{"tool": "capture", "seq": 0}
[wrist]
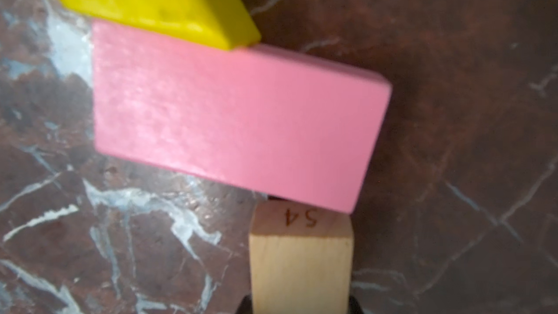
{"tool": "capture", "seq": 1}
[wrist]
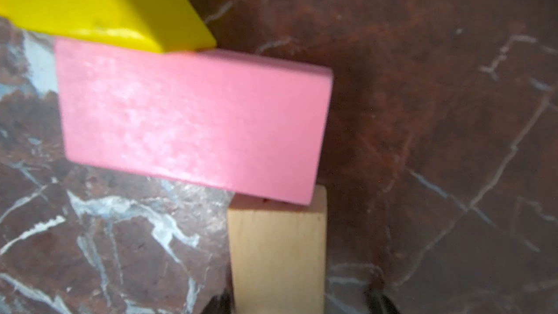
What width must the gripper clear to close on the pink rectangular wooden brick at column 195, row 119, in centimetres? 2.9 cm
